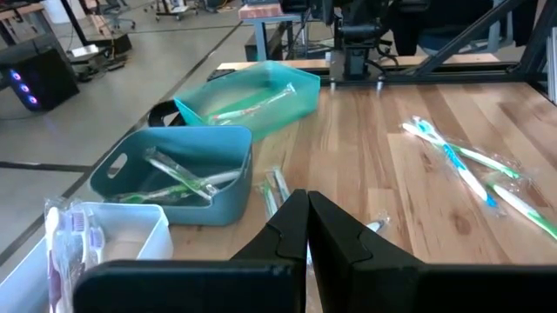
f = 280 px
Operator: From where the camera is, is pixel (379, 243) the more distant one compared to pixel (234, 172)? Answer in JSON.
Robot: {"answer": false}
Operator: Work out how far pixel (125, 142) is from the camera's viewpoint. [metres] Answer in JSON.
Robot: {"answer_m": 0.428}
Operator: Is pixel (240, 123) further away from the camera than pixel (17, 20)? Answer in JSON.
Robot: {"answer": false}
Operator: Give me the depth of pixel (334, 62). [metres] Answer in JSON.
Robot: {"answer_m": 0.734}
Operator: What's the range from the camera to pixel (404, 187)? [metres] Answer in JSON.
Robot: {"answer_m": 0.405}
